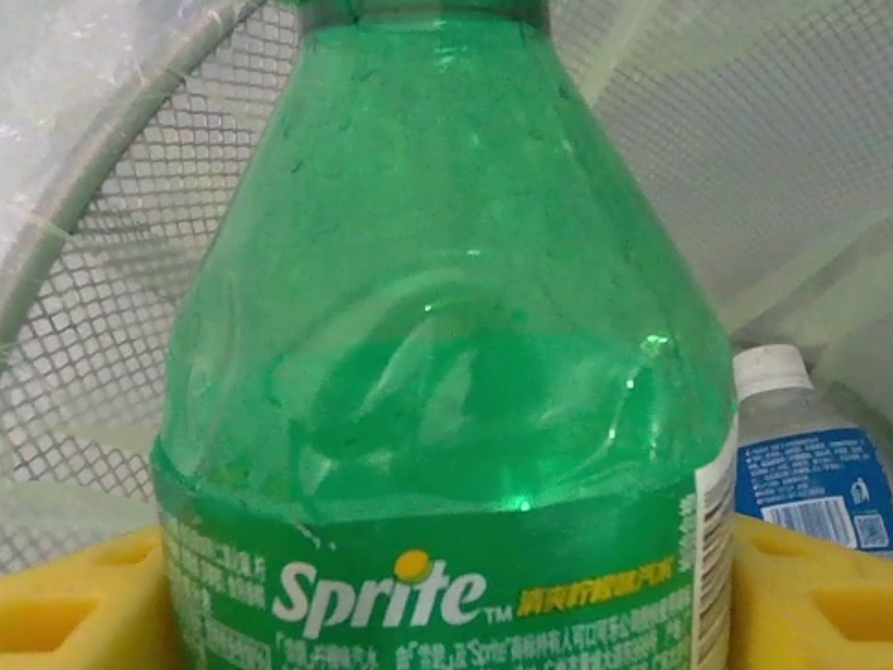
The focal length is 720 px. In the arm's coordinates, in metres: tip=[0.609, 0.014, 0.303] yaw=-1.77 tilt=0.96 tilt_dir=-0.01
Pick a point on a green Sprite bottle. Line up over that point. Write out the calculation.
Green Sprite bottle: pixel (442, 372)
Where the gripper would land: (452, 552)
Gap right in the picture ~ 0.011 m
Gap up in the picture ~ 0.008 m
Picture right, in the arm's axes = (cos(yaw), sin(yaw)) = (cos(-1.77), sin(-1.77)) = (-0.198, -0.980)
Picture up, in the arm's axes = (-sin(yaw), cos(yaw)) = (0.980, -0.198)
Move = gap right * picture right + gap up * picture up = 0.011 * (-0.198, -0.980) + 0.008 * (0.980, -0.198) = (0.006, -0.012) m
Target = tip + move = (0.609, 0.014) + (0.006, -0.012) = (0.615, 0.002) m
Length of the move = sqrt(0.006**2 + (-0.012)**2) = 0.013 m
Lined up before the move (within 0.02 m)? 0.013 < 0.02, so yes
